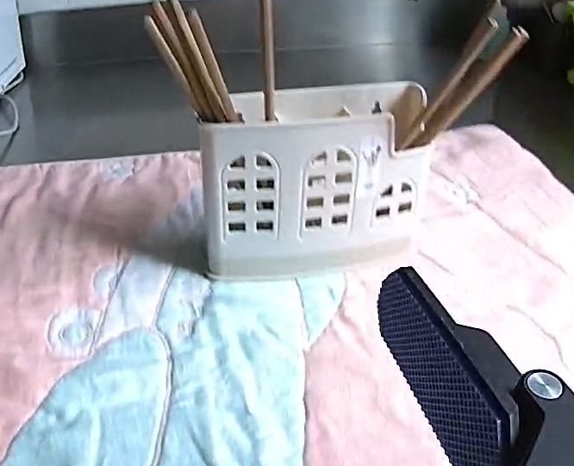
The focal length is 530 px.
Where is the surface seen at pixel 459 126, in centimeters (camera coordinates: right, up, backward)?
(26.9, 15.0, -77.5)

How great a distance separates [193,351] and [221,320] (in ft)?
0.12

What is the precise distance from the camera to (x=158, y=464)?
30.2cm

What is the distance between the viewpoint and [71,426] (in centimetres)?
31.3

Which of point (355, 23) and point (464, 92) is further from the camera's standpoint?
point (355, 23)

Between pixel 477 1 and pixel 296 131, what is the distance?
1033 mm

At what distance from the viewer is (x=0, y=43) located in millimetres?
823

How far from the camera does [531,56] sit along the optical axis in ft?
3.43

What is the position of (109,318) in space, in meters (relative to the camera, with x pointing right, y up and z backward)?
(-0.138, -0.072, -0.406)

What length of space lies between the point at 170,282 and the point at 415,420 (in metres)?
0.23

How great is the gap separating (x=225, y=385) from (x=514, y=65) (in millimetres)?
995

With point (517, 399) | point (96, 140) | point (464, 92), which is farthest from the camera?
point (96, 140)

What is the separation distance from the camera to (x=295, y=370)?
0.37m

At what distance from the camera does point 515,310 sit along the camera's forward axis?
0.42 m

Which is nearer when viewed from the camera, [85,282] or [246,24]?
[85,282]

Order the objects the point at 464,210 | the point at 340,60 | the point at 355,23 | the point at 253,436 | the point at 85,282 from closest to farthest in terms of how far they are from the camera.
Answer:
the point at 253,436 < the point at 85,282 < the point at 464,210 < the point at 340,60 < the point at 355,23

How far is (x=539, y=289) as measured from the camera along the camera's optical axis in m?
0.44

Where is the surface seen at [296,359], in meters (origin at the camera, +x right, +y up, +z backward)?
(0.010, -0.092, -0.382)

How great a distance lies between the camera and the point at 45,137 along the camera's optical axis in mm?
713

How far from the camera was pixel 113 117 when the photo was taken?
0.78 metres

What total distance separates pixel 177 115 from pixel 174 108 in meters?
0.03

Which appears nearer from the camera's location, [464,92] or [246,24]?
[464,92]

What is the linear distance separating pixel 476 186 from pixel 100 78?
0.72m
